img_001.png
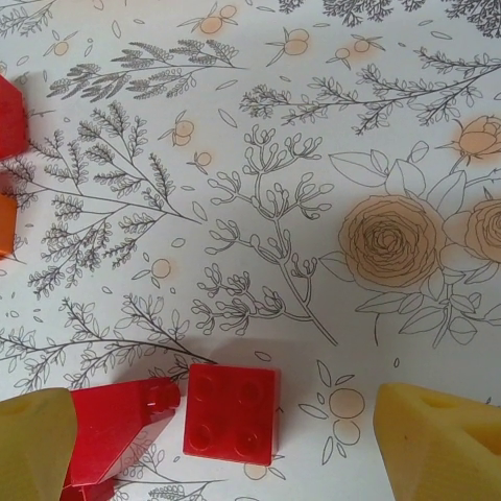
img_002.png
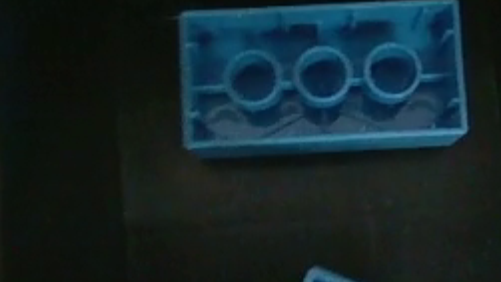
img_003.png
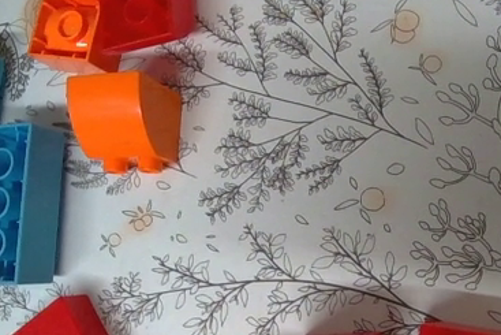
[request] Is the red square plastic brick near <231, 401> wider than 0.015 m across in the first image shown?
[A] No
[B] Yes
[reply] B
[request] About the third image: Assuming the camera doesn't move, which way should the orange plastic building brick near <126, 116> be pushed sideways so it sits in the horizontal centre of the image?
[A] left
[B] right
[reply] B
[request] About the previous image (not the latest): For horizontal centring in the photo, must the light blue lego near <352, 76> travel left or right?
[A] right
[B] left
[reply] B
